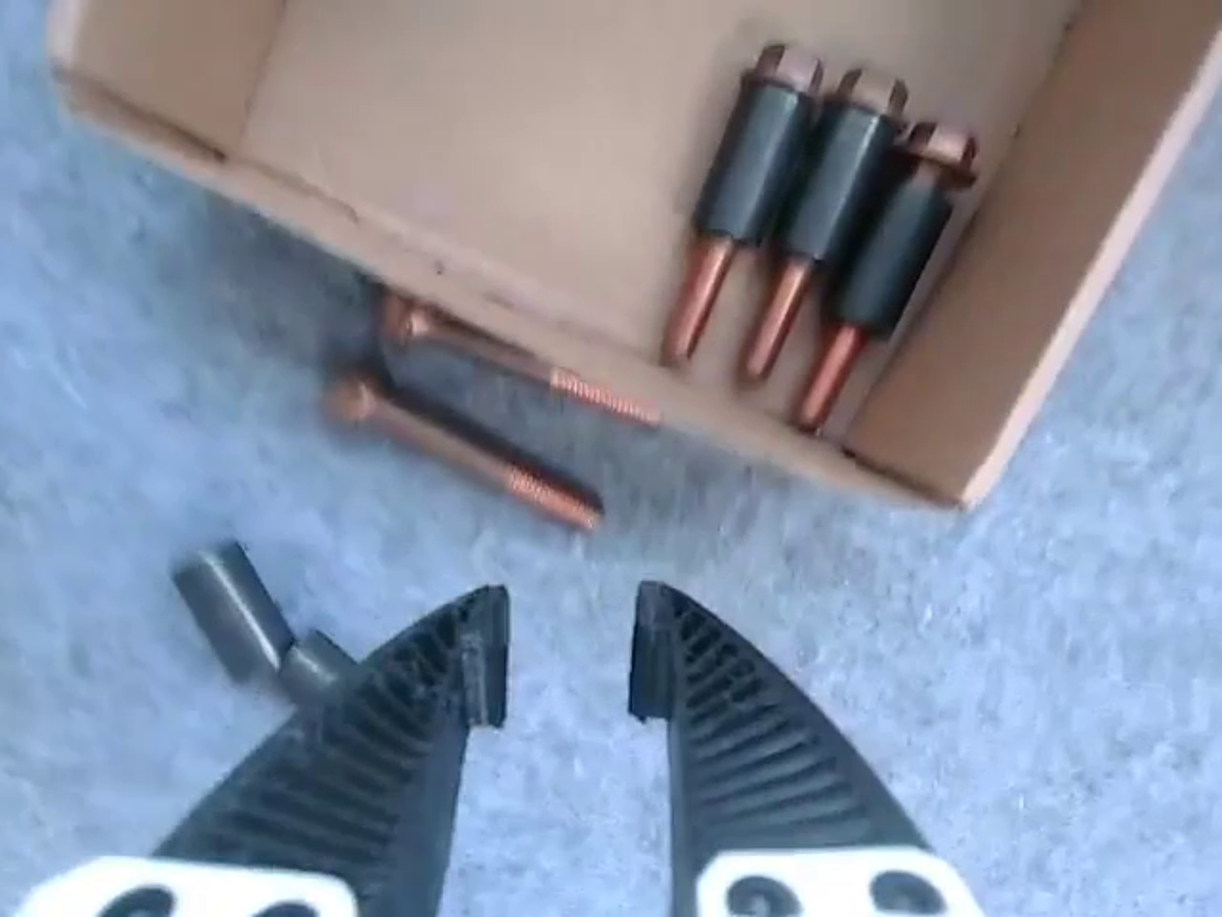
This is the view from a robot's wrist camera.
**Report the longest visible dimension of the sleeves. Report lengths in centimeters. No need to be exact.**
About 4 cm

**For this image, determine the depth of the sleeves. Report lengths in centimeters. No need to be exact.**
About 22 cm

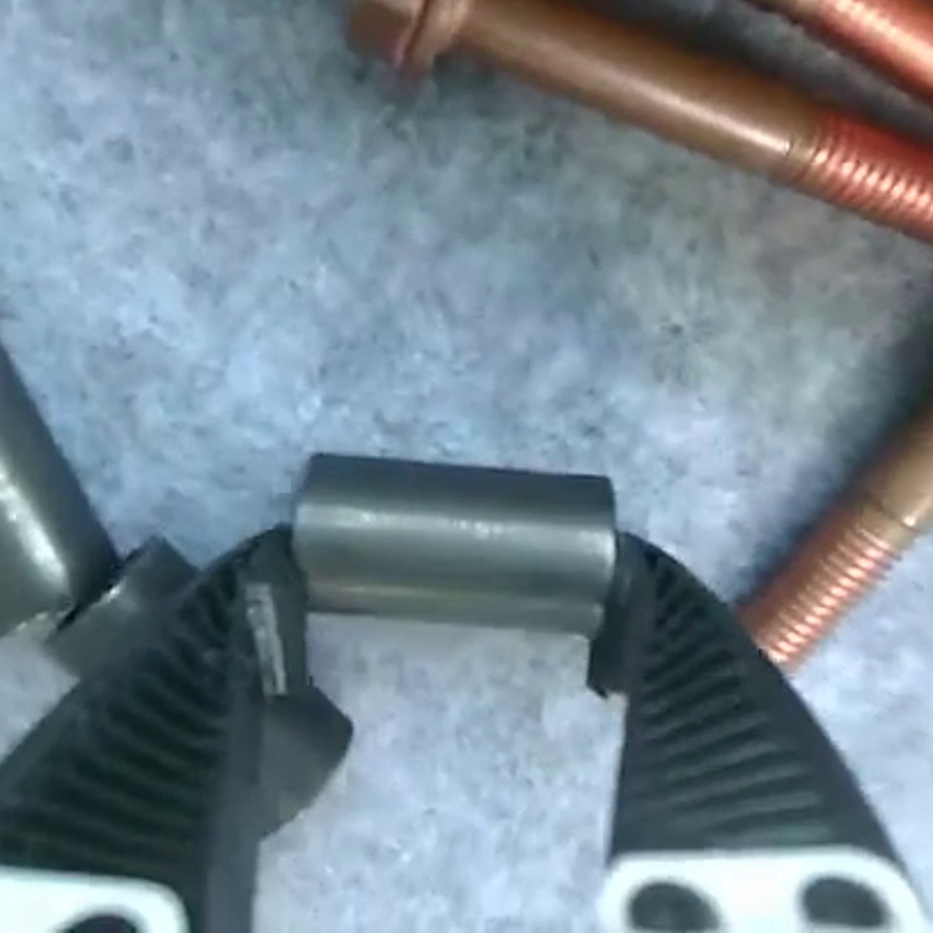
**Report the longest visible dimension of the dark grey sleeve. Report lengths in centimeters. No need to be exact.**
About 3 cm

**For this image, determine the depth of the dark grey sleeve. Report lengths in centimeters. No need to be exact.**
About 10 cm

